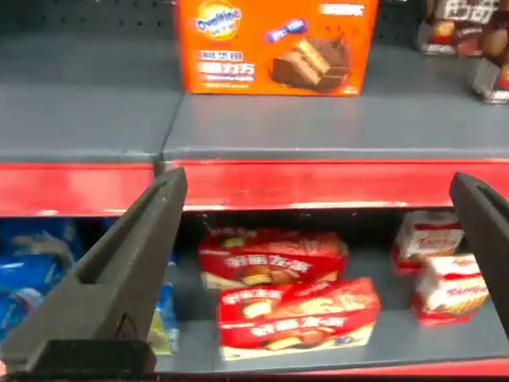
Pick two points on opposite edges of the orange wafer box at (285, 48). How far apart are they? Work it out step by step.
Physical span ≈ 18.2 cm
Endpoints: (180, 48), (369, 48)
Span in the image = 369 − 180 = 189 px
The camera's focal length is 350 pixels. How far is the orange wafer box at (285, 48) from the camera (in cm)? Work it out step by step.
Distance from the camera = focal length × physical span / span in the image = 350 × 18.2 / 189 = 33.7 cm
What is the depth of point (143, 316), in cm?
8.9
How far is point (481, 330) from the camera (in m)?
0.626
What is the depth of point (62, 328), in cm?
6.7
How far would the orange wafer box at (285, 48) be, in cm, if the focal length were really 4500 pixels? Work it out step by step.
Distance from the camera = focal length × physical span / span in the image = 4500 × 18.2 / 189 = 433.3 cm
